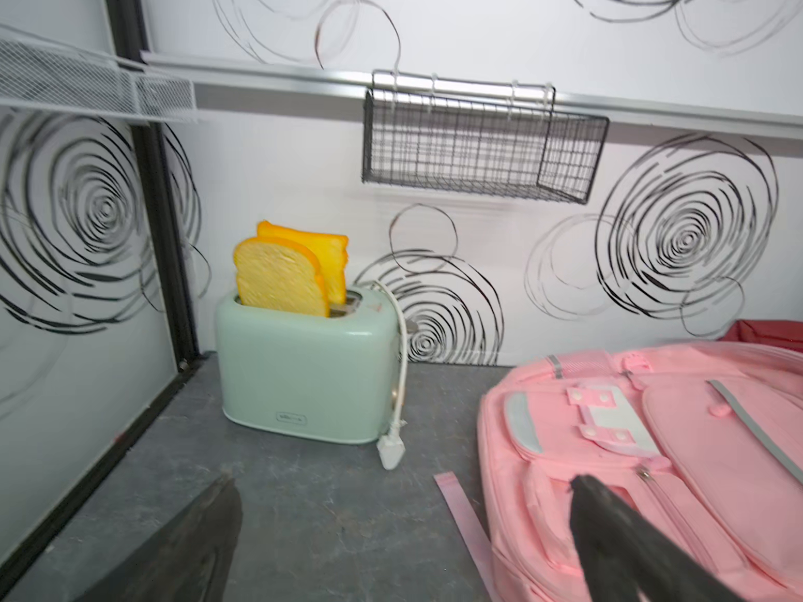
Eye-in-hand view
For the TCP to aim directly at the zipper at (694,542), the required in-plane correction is 23.7 centimetres right and 20.8 centimetres down.
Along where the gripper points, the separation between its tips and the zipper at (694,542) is 10.3 centimetres.
